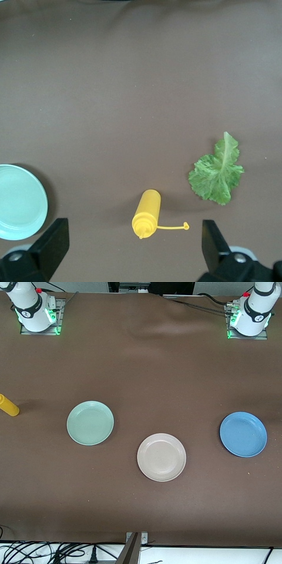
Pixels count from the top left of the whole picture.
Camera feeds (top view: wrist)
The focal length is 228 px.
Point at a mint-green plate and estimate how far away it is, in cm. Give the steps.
Position in the image: (9, 202)
Opposite edges: (9, 164), (9, 239)
Span in the image = 239 − 164 = 75 px
Physical span ≈ 19.6 cm
Distance from the camera = focal length × physical span / span in the image = 228 × 19.6 / 75 = 59.6 cm
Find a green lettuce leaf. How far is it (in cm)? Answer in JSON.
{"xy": [217, 174], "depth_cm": 52.1}
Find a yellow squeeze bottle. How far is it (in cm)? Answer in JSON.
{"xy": [147, 213], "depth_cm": 42.4}
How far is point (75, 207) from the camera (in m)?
0.576
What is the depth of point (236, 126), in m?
0.521
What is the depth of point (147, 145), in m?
0.542
